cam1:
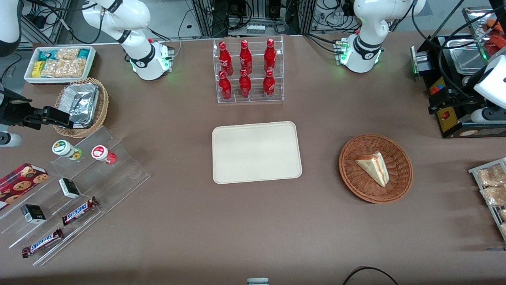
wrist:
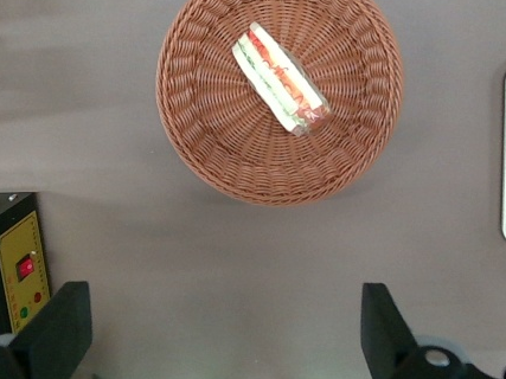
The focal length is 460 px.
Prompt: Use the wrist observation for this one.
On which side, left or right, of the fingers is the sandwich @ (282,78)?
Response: right

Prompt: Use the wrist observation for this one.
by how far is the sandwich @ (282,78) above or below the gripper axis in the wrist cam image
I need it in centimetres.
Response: 6.4 up

